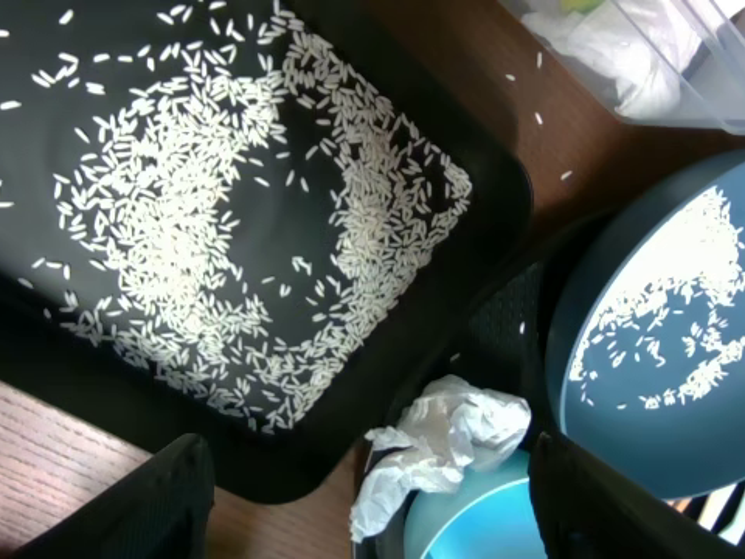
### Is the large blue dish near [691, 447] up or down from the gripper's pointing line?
Down.

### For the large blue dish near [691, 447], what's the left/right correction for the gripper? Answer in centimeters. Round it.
Right by 19 centimeters.

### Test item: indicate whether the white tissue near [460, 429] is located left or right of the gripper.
Right.

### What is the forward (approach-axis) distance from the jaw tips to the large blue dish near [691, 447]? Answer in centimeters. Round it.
16 centimeters.

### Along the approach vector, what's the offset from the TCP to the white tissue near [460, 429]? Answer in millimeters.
115 millimeters.

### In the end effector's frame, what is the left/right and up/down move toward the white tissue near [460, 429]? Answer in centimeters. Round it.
Right by 4 centimeters / down by 10 centimeters.

